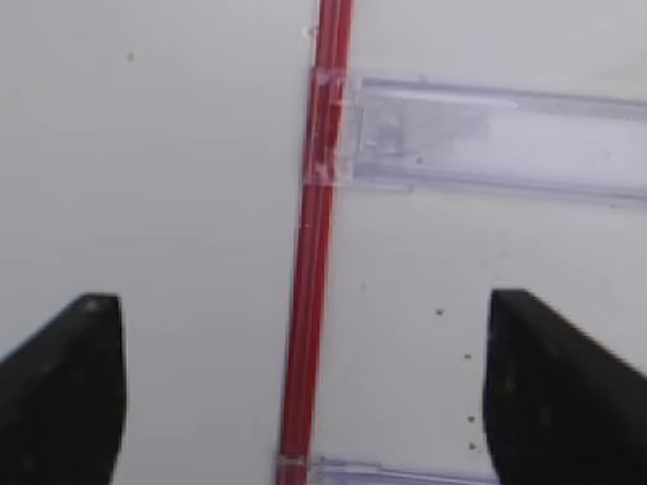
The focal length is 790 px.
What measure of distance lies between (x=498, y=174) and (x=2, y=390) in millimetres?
199

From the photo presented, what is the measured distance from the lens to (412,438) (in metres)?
0.289

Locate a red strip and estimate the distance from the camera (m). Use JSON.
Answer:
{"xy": [323, 205], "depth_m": 0.266}

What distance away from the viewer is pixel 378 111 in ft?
0.841

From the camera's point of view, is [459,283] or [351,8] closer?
[351,8]

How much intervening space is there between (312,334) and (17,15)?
5.73 inches

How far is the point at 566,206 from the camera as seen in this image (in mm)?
263

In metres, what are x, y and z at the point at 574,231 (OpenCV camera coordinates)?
(0.082, -0.004, 0.265)

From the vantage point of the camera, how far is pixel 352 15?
0.248m

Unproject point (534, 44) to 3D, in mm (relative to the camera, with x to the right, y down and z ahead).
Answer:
(66, -62, 248)

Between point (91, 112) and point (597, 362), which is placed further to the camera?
point (91, 112)

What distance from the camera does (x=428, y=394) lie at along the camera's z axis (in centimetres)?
28.4

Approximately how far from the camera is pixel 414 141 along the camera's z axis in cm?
25.9

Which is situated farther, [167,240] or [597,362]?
[167,240]

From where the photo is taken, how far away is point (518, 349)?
0.107 m

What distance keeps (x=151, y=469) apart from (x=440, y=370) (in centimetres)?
11.0

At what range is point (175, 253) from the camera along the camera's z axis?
273 millimetres

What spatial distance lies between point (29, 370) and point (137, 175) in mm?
179
